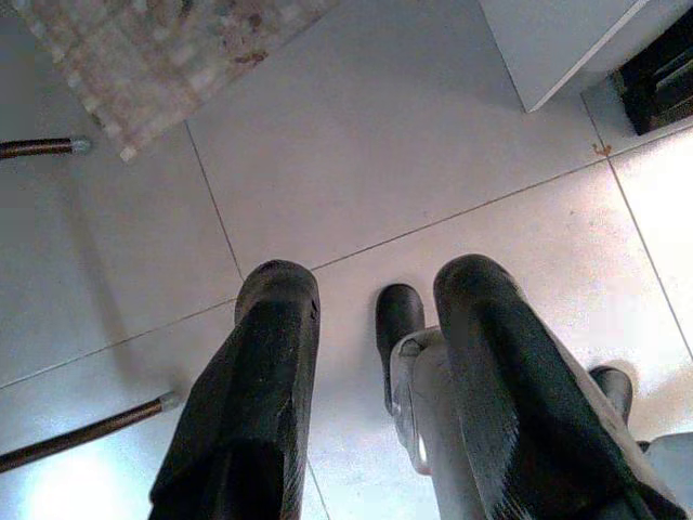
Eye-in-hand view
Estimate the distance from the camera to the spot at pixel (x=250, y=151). 64.5 centimetres
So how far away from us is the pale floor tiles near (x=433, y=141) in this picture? 62.9 centimetres
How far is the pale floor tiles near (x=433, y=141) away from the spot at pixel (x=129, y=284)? 48.7 centimetres
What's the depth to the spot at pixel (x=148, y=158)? 65.2 centimetres
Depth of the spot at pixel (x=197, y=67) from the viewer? 65.1 centimetres
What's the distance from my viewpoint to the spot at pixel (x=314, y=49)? 64.5 centimetres
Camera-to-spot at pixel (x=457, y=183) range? 62.5 centimetres
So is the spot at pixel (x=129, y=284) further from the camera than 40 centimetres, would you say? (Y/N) Y
